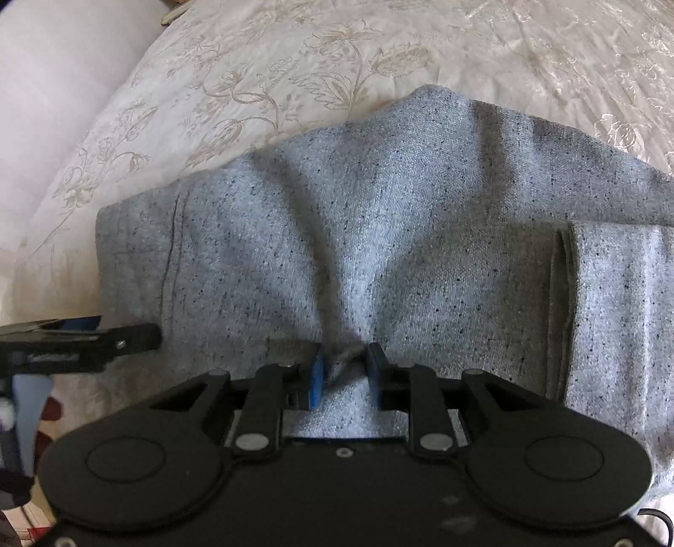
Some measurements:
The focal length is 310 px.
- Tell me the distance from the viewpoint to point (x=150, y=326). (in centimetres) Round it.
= 16
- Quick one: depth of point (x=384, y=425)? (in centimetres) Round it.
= 13
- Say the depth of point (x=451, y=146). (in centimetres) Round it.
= 15
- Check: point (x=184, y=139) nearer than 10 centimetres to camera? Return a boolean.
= false
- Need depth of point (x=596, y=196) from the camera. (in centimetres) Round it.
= 13
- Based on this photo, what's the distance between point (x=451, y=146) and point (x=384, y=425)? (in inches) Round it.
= 6
